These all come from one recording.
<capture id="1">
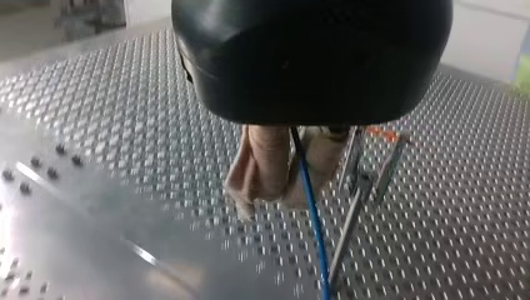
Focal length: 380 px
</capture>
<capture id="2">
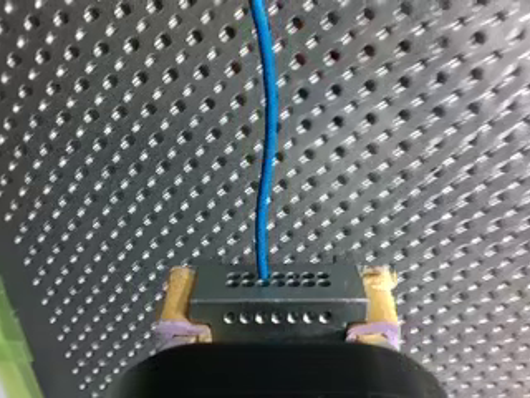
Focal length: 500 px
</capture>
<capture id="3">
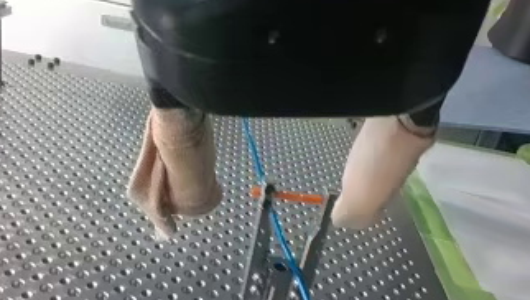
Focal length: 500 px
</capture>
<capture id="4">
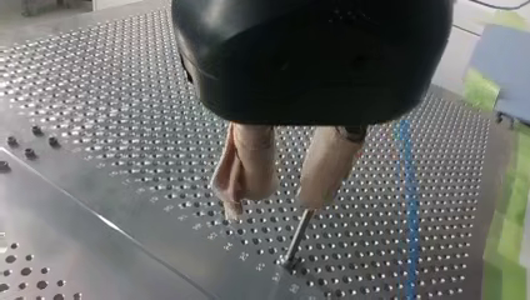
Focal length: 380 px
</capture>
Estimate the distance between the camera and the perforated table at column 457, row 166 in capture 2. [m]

About 0.32 metres

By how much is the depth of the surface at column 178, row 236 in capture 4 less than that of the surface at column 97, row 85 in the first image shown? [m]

0.18 metres

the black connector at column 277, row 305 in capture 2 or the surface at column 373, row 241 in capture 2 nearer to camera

The black connector at column 277, row 305 in capture 2

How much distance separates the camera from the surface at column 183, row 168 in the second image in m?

About 0.34 metres

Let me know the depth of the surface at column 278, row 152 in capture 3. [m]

About 0.67 metres

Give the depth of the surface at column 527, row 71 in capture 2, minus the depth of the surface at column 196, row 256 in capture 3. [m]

-0.14 metres

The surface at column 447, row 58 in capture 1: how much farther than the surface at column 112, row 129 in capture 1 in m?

About 0.70 metres

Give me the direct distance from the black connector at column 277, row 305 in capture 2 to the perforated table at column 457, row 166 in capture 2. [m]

About 0.24 metres

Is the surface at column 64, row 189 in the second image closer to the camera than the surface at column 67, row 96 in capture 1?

Yes

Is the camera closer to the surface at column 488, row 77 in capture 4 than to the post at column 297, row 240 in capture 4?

No

